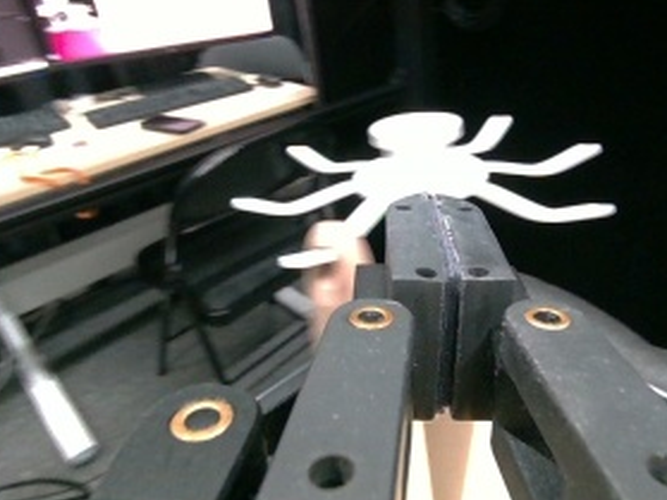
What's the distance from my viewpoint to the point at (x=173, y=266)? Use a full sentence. Relative to the camera, the point at (x=173, y=266) sits at a depth of 1.16 m.
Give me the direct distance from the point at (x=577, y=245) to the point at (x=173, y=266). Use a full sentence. The vector from the point at (x=577, y=245) to the point at (x=173, y=266) has a length of 1.06 m.
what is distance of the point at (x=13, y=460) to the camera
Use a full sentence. The camera is separated from the point at (x=13, y=460) by 1.45 m.
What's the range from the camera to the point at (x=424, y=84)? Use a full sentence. The point at (x=424, y=84) appears at a camera distance of 1.40 m.
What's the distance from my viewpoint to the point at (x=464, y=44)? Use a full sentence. The camera sees the point at (x=464, y=44) at a depth of 1.39 m.
